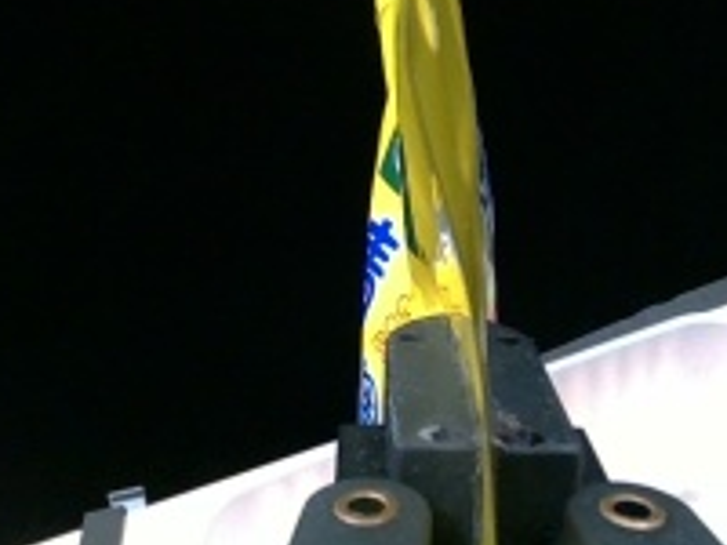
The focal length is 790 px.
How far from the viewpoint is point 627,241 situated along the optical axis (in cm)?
115.0

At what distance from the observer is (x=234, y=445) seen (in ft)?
3.32

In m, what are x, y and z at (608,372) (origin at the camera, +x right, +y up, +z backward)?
(0.102, -0.042, -0.327)

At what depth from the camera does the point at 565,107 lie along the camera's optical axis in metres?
1.02

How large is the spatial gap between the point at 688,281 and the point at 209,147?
2.600 feet

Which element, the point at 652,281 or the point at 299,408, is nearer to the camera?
the point at 299,408

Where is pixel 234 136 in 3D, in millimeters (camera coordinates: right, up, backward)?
(-137, 144, -853)

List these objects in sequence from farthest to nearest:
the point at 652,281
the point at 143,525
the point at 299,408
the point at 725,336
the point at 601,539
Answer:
the point at 652,281 → the point at 299,408 → the point at 143,525 → the point at 725,336 → the point at 601,539

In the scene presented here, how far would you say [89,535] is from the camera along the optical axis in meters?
0.41

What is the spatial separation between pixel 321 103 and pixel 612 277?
547mm

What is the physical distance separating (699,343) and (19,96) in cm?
67.6

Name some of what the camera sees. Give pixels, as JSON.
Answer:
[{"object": "pouch", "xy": [423, 194]}]

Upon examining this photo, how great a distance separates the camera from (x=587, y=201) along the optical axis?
3.594 feet

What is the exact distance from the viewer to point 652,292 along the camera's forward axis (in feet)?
4.00

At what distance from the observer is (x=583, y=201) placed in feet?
3.58

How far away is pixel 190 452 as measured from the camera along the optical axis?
0.99 m

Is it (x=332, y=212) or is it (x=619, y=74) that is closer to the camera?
(x=332, y=212)

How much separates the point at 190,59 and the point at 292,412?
456 millimetres
